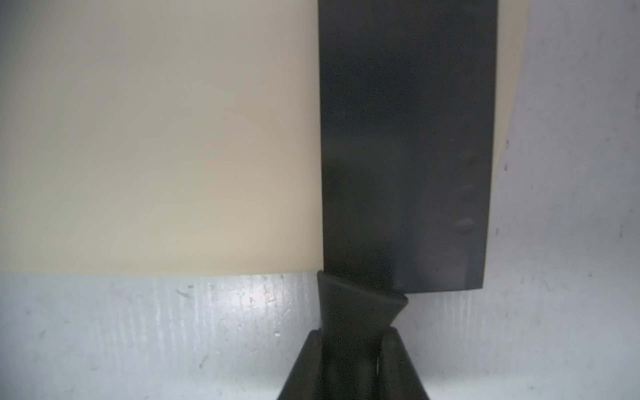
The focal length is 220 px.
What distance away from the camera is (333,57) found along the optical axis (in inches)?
3.16

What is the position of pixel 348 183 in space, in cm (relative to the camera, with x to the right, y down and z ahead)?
(1.0, -0.7, 8.5)

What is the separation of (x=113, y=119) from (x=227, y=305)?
8.2 cm

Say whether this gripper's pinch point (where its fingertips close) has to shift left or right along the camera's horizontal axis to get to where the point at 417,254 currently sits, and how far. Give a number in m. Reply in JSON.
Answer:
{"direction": "right", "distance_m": 0.032}

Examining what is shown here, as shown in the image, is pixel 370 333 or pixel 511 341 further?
pixel 511 341

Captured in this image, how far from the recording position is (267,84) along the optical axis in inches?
3.33

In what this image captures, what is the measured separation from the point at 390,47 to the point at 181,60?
77 millimetres

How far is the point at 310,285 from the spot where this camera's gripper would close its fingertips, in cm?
2.1

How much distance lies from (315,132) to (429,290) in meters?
0.074

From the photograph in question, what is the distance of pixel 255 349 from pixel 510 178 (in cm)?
12.8

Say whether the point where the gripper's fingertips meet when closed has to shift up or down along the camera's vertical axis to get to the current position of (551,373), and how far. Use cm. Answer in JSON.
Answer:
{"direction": "down", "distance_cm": 2.1}

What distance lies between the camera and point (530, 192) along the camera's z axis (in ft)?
0.302

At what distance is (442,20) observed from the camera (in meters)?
0.081

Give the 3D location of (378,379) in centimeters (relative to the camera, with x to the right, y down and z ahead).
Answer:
(2.0, 5.8, 7.9)

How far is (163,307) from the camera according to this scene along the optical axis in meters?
0.097

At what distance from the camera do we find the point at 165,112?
85 mm

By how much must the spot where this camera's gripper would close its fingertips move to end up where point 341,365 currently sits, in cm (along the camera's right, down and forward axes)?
(0.1, 0.1, -1.7)

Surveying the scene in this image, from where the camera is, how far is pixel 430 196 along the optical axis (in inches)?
3.41

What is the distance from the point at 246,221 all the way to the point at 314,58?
0.065 m

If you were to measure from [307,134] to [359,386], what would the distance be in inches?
3.40

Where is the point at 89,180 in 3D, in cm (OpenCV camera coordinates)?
(-9.3, -0.8, 8.9)

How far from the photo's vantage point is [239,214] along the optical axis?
0.091 m

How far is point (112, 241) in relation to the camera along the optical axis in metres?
0.092
